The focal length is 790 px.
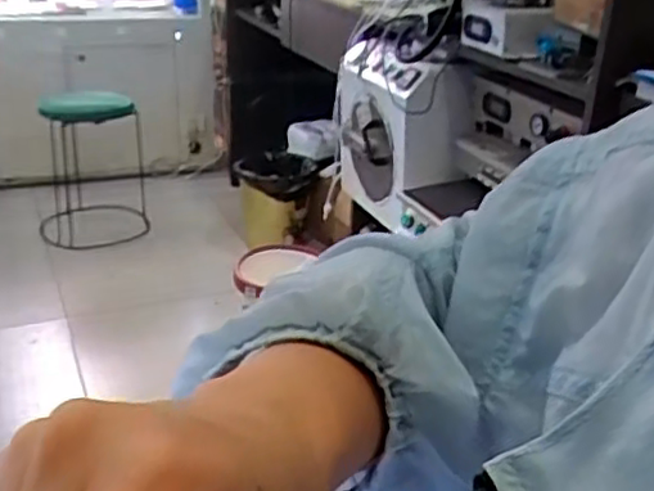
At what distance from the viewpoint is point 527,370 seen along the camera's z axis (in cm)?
29.9

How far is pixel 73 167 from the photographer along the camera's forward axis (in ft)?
9.178

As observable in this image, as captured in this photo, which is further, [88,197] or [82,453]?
[88,197]

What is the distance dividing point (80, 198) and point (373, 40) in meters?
1.362

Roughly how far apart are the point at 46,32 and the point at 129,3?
1.345 feet

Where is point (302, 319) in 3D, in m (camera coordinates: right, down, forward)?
(-0.009, 0.027, 0.286)

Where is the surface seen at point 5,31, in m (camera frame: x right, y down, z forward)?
(-0.977, -0.651, 2.415)

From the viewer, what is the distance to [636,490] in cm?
18.9

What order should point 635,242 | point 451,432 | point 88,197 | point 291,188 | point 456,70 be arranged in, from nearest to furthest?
point 635,242, point 451,432, point 456,70, point 291,188, point 88,197

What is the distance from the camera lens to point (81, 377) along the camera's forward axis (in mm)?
1917

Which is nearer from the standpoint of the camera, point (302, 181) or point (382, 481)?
point (382, 481)

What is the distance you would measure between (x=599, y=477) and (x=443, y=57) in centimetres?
152.1

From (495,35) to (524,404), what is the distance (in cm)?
127.6

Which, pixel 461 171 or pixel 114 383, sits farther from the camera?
pixel 114 383

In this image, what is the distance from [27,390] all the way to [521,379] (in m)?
1.711

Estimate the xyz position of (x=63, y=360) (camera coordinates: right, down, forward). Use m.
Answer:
(-0.633, 0.276, 1.900)

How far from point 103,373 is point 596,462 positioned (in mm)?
1918

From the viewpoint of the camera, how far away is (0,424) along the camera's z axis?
65.53 inches

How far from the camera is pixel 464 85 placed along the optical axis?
5.262ft

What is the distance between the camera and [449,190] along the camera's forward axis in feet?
5.284

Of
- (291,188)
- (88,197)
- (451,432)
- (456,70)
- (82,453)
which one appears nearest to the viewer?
(82,453)

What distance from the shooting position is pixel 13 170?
267.4cm

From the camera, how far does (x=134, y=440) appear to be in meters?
0.155
